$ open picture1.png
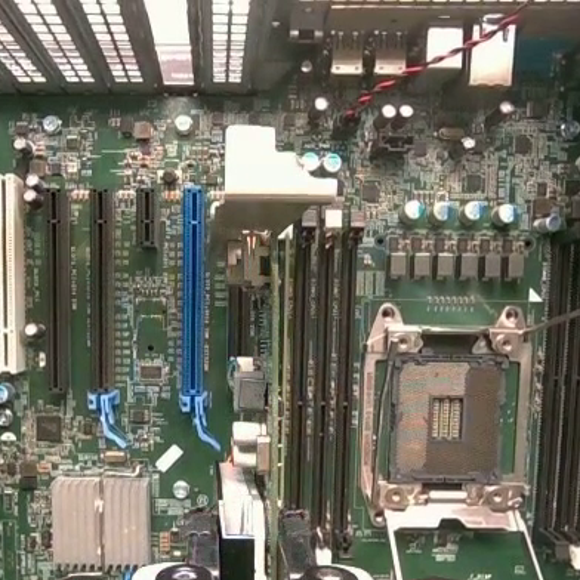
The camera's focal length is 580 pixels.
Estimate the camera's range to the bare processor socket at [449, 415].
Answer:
266mm, roughly.
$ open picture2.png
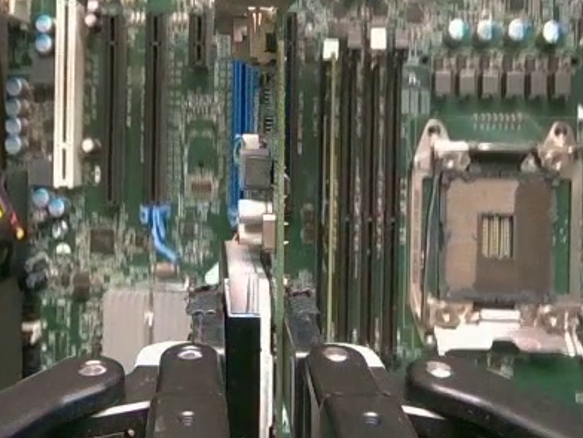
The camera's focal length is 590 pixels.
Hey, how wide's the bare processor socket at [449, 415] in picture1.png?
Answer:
Best guess: 77mm.
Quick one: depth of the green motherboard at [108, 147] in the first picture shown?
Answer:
Close to 259mm.
